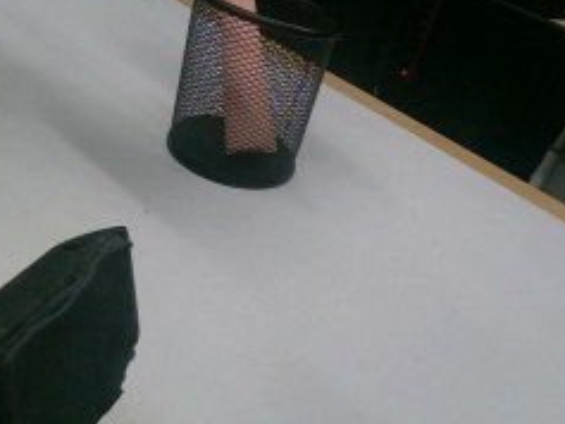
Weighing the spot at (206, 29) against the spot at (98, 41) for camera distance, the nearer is the spot at (206, 29).
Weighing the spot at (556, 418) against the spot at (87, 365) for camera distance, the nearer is the spot at (87, 365).
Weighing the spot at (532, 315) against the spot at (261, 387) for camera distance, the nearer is the spot at (261, 387).
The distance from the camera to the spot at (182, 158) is 12.2 inches.
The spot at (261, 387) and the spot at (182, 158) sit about 6.3 inches from each other.
